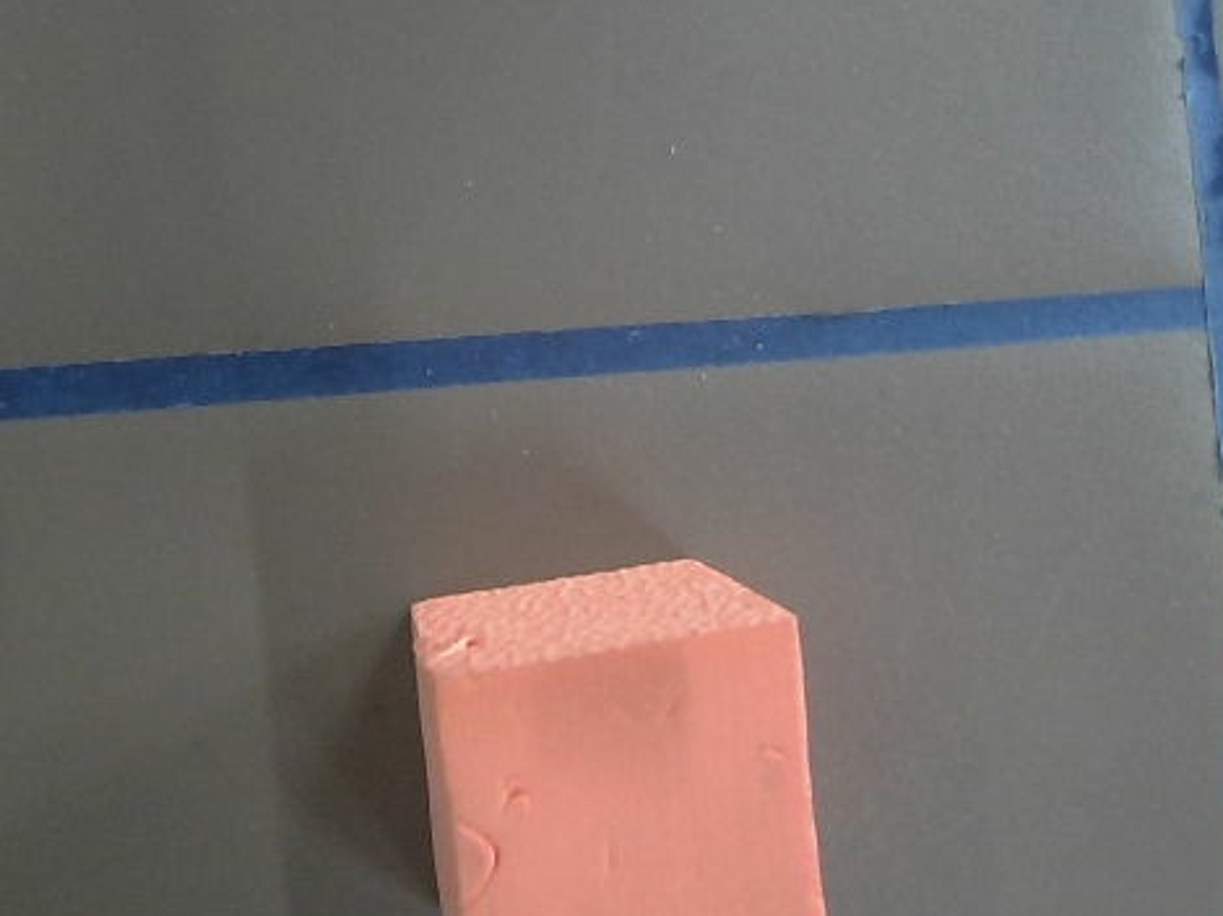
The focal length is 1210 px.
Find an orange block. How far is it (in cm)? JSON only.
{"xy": [615, 729], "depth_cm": 18.5}
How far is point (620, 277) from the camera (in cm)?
24.8
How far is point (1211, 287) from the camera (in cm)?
27.5
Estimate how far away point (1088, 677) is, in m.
0.267
